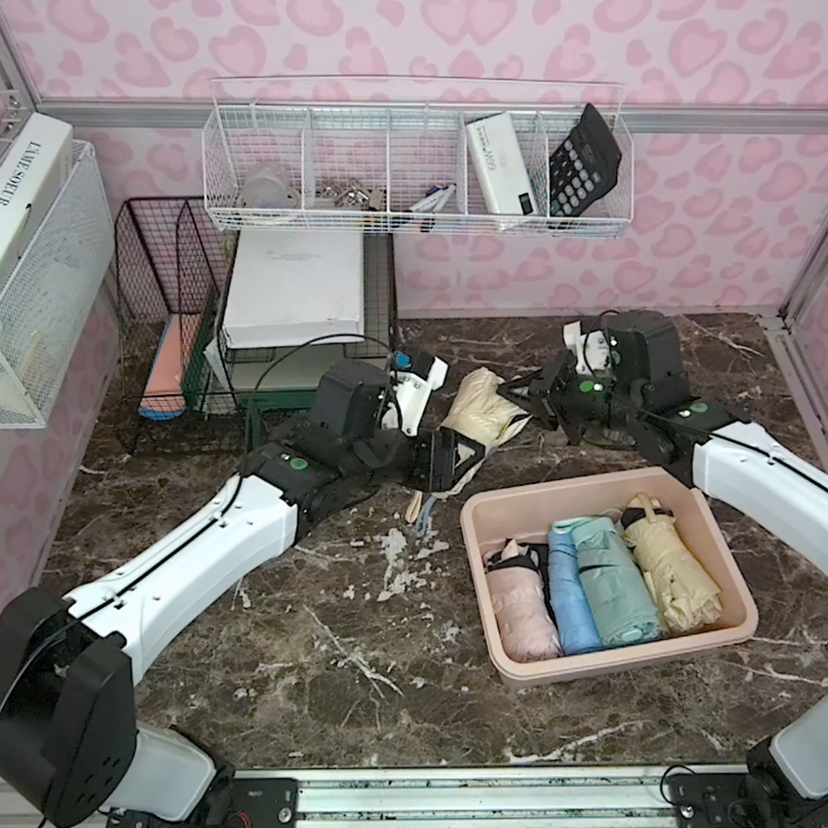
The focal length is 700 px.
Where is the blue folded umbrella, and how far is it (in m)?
(578, 633), 0.793 m
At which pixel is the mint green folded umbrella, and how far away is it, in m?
(621, 608), 0.768 m
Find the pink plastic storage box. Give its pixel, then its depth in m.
(590, 571), 0.824 m
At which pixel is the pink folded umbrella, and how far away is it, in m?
(528, 616), 0.816 m
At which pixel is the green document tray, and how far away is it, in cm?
(266, 379), 69.6 cm
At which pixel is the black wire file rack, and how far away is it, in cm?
(195, 366), 107.6 cm
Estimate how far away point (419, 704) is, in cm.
82.6
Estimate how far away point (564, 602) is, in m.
0.821
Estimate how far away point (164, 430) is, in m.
1.087
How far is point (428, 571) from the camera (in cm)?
93.3
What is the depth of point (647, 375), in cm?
66.9
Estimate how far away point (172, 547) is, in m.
0.504
